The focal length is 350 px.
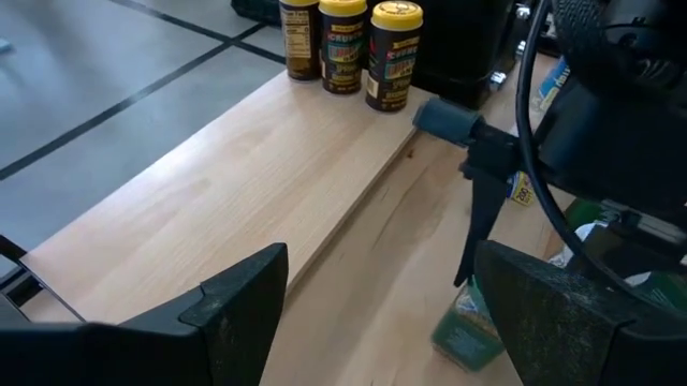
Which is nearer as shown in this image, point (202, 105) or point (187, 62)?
point (202, 105)

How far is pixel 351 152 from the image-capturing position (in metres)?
0.365

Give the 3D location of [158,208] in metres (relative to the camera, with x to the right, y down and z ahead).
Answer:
(-0.171, 0.012, 0.315)

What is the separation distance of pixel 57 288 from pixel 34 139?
1.957m

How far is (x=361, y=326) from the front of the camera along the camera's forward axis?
0.294m

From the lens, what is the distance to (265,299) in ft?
0.281

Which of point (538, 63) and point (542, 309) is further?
point (538, 63)

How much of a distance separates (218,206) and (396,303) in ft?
0.601

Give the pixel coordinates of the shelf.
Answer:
(225, 193)

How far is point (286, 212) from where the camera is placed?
31.4 cm

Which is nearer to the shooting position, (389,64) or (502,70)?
(389,64)

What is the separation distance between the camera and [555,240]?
35.2 centimetres

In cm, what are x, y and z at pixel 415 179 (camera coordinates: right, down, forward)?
(8.1, -1.9, 40.3)

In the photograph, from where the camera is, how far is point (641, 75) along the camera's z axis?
13.1cm

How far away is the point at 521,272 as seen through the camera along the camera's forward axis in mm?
81

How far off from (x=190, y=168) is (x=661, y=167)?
0.352m

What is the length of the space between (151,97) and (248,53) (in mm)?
656

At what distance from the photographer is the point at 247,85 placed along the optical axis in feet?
6.478
